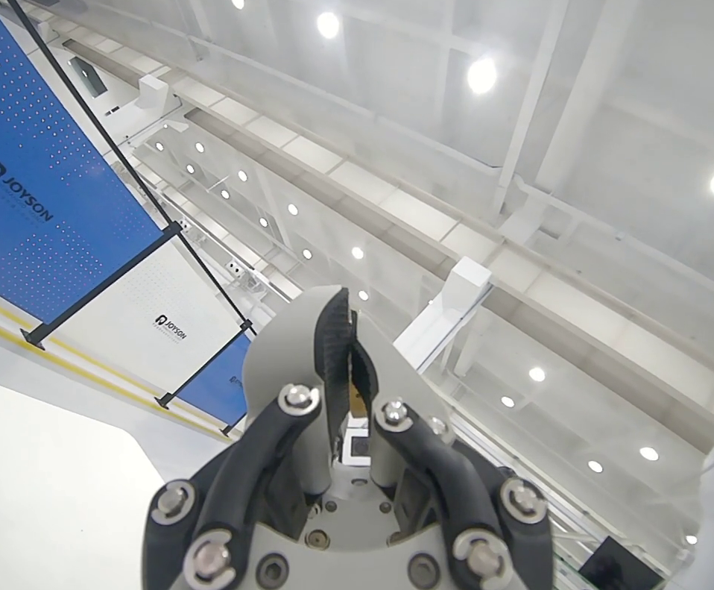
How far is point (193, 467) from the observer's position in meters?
2.673

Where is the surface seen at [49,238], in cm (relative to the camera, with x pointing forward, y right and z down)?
(191.9, -168.8, -31.5)

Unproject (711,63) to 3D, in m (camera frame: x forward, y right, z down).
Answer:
(3.930, 4.165, -2.740)

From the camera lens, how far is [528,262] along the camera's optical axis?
6.952 m

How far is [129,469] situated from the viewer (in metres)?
0.544

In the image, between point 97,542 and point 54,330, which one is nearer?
point 97,542

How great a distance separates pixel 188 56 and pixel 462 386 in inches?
432.65

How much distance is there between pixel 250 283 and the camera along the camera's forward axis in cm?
870.2

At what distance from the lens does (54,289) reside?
2083 millimetres

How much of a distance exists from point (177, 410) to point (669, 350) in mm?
7863

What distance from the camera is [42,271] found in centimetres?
197.8

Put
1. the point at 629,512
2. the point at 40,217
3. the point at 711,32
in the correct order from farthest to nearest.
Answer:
1. the point at 629,512
2. the point at 711,32
3. the point at 40,217

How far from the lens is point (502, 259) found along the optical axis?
697.8 cm

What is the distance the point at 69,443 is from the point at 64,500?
124 mm

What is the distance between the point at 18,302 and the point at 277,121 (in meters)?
8.228

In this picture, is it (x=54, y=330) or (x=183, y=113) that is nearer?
(x=54, y=330)

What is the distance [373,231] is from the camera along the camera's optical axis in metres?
8.302

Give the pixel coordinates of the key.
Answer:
(358, 389)
